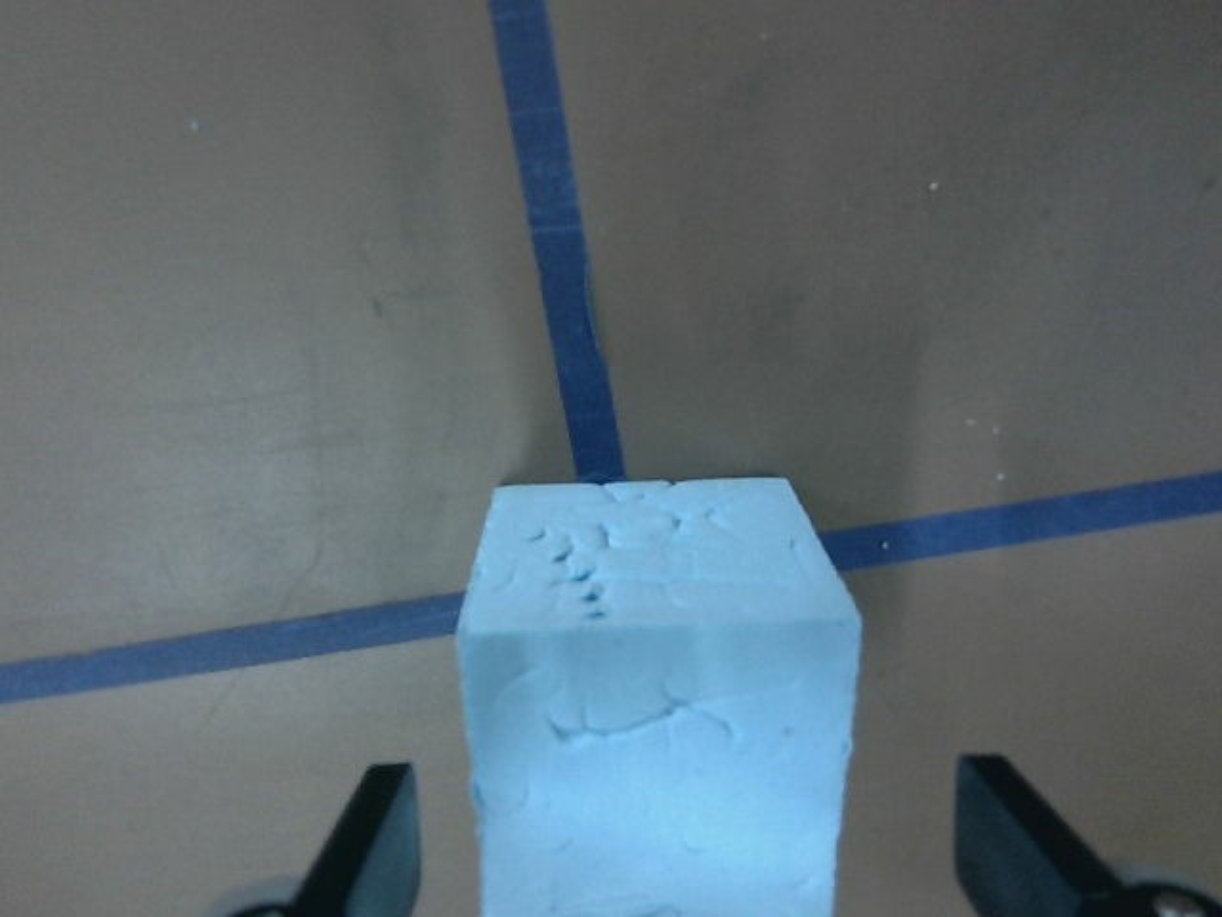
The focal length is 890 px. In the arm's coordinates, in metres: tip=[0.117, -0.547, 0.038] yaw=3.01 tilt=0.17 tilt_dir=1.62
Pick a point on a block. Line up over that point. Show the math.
Block: at (659, 709)
Spot straight below the gripper: (680, 778)
Gap right in the picture ~ -0.006 m
Gap up in the picture ~ 0.027 m
Picture right, in the arm's axes = (cos(yaw), sin(yaw)) = (cos(3.01), sin(3.01)) = (-0.991, 0.131)
Picture up, in the arm's axes = (-sin(yaw), cos(yaw)) = (-0.131, -0.991)
Move = gap right * picture right + gap up * picture up = -0.006 * (-0.991, 0.131) + 0.027 * (-0.131, -0.991) = (0.002, -0.028) m
Goal = tip + move = (0.117, -0.547) + (0.002, -0.028) = (0.119, -0.575) m
Distance to move = sqrt(0.002**2 + (-0.028)**2) = 0.028 m
Lined up before the move (within 0.02 m)? 0.028 >= 0.02, so no
